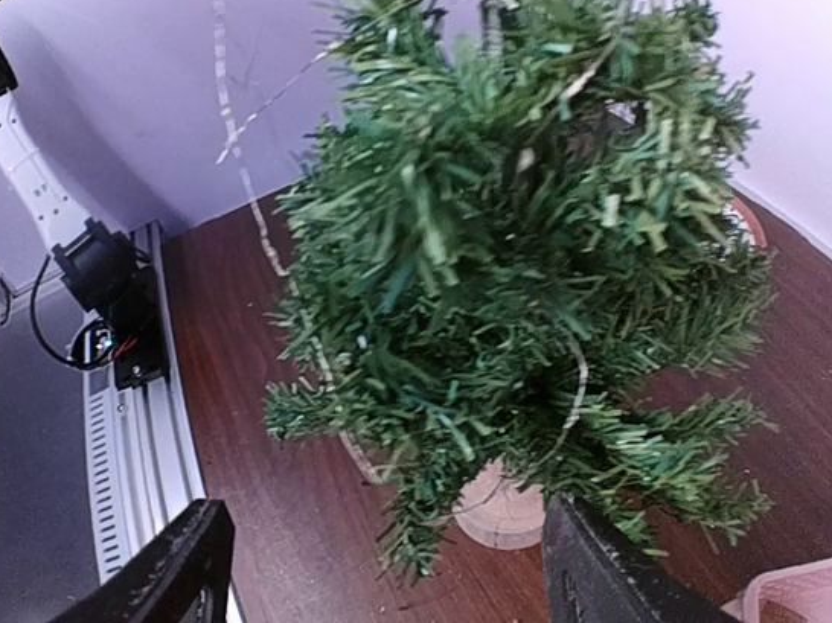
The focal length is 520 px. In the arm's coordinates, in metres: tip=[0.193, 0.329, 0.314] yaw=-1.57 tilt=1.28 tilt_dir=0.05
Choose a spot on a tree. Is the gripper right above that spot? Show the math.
Tree: at (518, 242)
Where the gripper would land: below the picture
Offset right in the picture: about 0.037 m
Offset up in the picture: about 0.058 m
Picture right, in the arm's axes = (cos(yaw), sin(yaw)) = (cos(-1.57), sin(-1.57)) = (0.001, -1.000)
Picture up, in the arm's axes = (-sin(yaw), cos(yaw)) = (1.000, 0.001)
Move = offset right * picture right + offset up * picture up = 0.037 * (0.001, -1.000) + 0.058 * (1.000, 0.001) = (0.058, -0.037) m
Goal = tip + move = (0.193, 0.329) + (0.058, -0.037) = (0.251, 0.292) m
Length of the move = sqrt(0.058^2 + (-0.037)^2) = 0.069 m
Lined up (within 0.02 m)? 0.069 >= 0.02, so no
